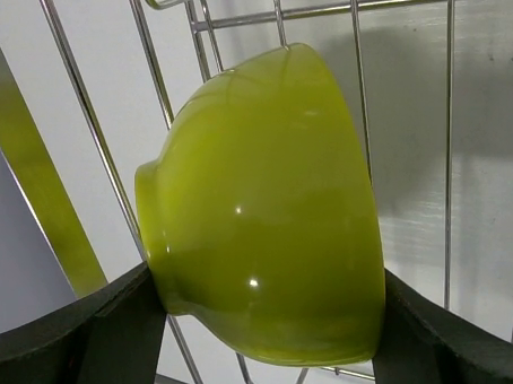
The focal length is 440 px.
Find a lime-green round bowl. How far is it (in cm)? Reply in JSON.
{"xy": [258, 211], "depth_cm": 10.9}
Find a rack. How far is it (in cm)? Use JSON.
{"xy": [280, 16], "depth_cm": 16.7}
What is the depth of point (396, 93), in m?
0.185
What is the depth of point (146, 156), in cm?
26.9
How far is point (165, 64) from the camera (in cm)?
22.9
